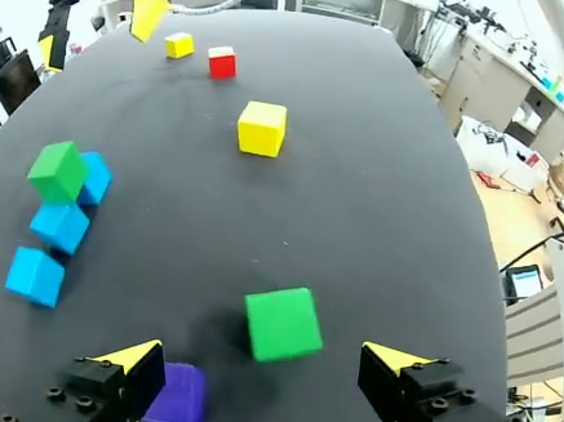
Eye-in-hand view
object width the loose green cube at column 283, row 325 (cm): 3
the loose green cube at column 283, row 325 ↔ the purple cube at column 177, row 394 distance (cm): 6
